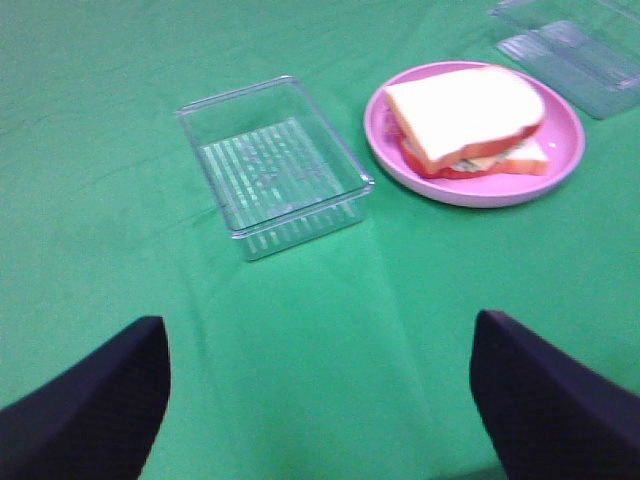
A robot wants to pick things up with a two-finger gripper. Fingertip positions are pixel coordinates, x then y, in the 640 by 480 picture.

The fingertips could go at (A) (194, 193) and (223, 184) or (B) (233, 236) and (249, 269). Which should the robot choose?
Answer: A

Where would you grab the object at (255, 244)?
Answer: [[312, 168], [357, 147]]

